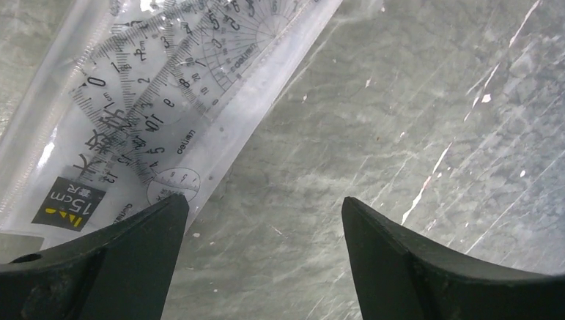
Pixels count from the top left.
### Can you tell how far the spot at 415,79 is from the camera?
around 184 mm

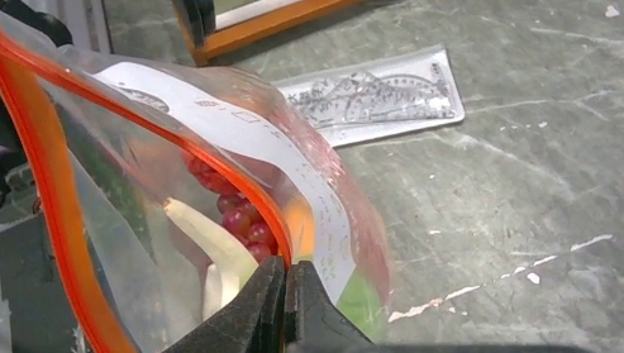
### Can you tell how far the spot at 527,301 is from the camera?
around 367 mm

